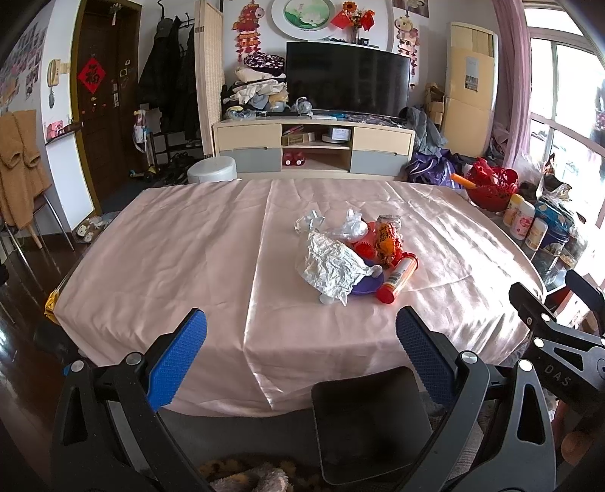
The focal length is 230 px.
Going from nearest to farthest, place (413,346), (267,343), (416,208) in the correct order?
1. (413,346)
2. (267,343)
3. (416,208)

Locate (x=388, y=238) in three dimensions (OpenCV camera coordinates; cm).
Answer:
(13.2, -0.7, 34.3)

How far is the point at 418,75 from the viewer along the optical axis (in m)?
1.567

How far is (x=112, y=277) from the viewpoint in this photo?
311 mm

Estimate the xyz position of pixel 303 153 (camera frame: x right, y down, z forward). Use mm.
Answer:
(1, -708, 1740)

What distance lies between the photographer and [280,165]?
5.302 ft

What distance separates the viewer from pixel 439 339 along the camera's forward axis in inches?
2.96

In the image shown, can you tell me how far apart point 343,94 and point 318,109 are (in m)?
0.252

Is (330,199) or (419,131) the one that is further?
(419,131)

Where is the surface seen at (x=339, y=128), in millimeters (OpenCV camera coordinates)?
(255, -818, 1497)

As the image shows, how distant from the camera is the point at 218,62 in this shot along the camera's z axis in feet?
4.315

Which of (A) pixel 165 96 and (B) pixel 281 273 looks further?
(A) pixel 165 96

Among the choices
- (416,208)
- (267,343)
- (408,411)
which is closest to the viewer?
(267,343)

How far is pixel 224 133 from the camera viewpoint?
1.441m

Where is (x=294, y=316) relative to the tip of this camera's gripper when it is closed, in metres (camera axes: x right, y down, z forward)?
(-0.011, 0.056, 0.152)

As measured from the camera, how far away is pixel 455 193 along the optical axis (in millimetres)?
634

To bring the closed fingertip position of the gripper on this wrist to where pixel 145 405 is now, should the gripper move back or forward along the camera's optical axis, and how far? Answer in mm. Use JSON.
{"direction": "back", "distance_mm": 88}

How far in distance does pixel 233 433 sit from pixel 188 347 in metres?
0.518

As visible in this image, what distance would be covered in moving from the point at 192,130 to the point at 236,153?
21.19 inches

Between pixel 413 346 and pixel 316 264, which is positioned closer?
pixel 413 346

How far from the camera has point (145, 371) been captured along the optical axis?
59 millimetres

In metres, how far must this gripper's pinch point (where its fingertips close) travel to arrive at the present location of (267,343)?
0.150

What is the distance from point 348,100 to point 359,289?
185.8 centimetres

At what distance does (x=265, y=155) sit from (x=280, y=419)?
1.551m

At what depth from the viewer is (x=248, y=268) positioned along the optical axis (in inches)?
13.79

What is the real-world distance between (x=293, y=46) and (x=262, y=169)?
1.088 meters

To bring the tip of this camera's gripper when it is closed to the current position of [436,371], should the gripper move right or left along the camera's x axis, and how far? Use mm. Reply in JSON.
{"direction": "right", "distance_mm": 49}
